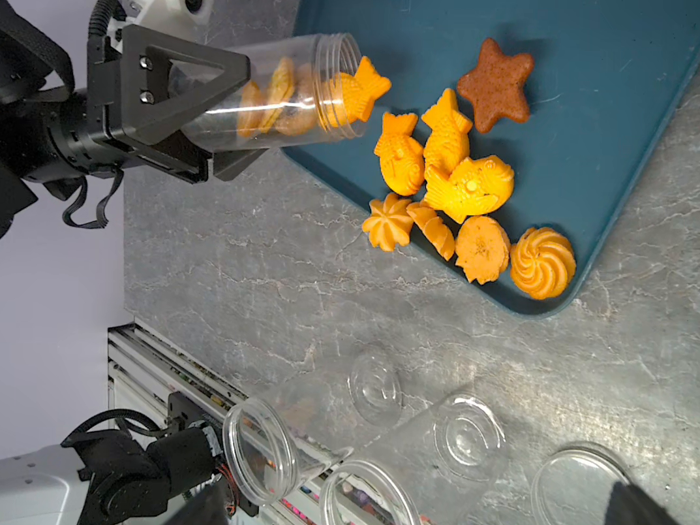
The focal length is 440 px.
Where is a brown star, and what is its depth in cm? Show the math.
Pixel: (498, 87)
Endpoints: (458, 83), (524, 89)
Size in the image = sqrt((524 - 458)^2 + (89 - 83)^2) = 66 px
Real size: about 4.3 cm
Depth = focal length * real size / size in the image = 440 * 4.3 / 66 = 28.7 cm
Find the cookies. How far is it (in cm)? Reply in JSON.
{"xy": [453, 183], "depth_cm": 28.5}
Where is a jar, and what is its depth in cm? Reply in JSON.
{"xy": [320, 63], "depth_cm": 25.5}
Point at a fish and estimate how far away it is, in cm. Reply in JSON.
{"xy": [362, 90], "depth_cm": 26.2}
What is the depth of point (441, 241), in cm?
28.9
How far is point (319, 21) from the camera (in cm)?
38.1
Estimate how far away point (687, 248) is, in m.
0.236
